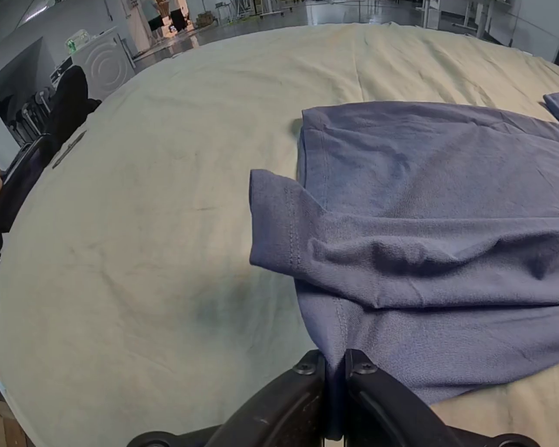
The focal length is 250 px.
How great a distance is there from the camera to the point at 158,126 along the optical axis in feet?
1.250

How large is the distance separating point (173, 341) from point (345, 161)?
210 millimetres

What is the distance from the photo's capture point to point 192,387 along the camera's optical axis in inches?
5.62

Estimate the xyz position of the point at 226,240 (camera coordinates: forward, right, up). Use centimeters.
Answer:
(20.4, -4.4, -1.4)

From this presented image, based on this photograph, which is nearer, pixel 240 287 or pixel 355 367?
pixel 355 367

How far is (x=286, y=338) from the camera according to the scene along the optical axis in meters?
0.148

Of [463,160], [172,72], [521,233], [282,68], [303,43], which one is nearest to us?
[521,233]

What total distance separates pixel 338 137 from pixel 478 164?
14.7cm

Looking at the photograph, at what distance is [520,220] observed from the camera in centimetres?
13.9

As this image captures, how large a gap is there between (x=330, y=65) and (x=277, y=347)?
1.453 feet

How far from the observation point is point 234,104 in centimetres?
35.0

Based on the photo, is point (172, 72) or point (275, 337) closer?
point (275, 337)

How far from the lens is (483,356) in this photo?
0.103 meters

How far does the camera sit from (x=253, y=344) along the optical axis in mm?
151

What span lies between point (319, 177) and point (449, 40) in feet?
2.347

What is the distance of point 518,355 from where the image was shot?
93 mm

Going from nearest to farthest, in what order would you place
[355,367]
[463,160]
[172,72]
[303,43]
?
1. [355,367]
2. [463,160]
3. [303,43]
4. [172,72]

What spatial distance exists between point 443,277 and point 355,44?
1.810 feet

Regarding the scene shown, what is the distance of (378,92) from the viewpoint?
0.296 metres

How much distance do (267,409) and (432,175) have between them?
21.4 centimetres

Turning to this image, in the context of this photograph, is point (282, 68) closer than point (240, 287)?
No

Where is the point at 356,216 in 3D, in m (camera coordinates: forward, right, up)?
(0.177, 0.057, 0.006)

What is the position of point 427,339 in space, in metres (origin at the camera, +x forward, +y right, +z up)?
(0.123, 0.090, -0.073)
